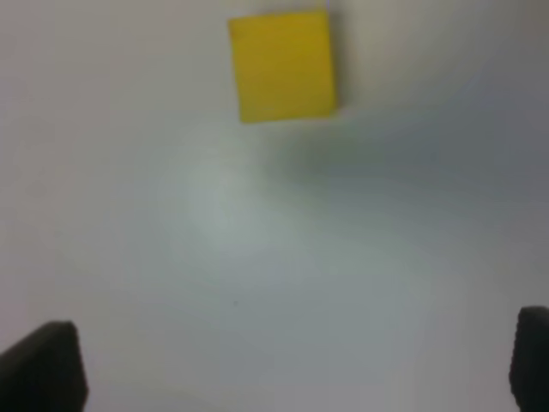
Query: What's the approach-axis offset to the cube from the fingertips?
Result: 12.5 cm
